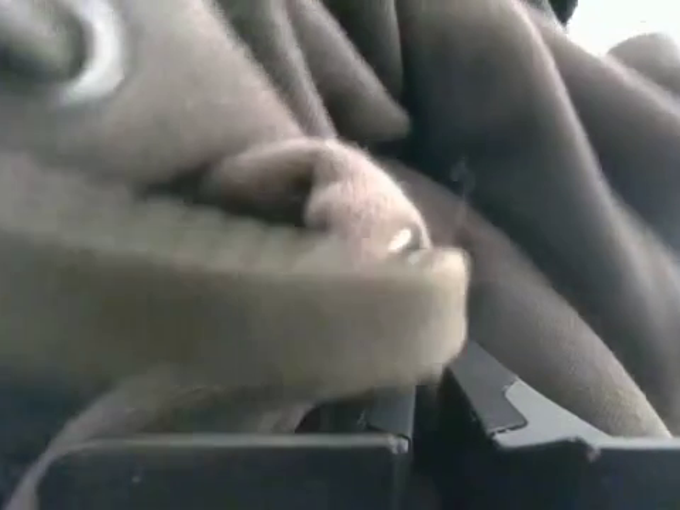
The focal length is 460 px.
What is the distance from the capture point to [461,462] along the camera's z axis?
0.068 meters

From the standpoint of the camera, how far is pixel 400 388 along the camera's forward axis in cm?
6.8

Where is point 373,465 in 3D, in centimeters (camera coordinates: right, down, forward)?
(0.3, 1.6, 3.4)

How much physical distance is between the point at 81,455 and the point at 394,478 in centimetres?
2.4

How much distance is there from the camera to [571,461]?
37 mm

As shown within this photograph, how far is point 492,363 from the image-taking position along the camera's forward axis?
7.6 centimetres

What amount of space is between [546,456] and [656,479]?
0.010m

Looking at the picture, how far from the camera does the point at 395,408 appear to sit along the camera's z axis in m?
0.063

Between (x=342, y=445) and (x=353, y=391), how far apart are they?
3.3 centimetres

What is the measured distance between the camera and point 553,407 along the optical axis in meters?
0.061

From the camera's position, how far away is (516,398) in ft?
0.210

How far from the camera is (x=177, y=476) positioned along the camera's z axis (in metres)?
0.036

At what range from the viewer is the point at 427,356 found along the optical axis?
71mm

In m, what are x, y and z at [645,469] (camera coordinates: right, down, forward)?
(0.023, 0.016, 0.033)

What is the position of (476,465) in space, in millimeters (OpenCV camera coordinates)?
(19, 29, 61)
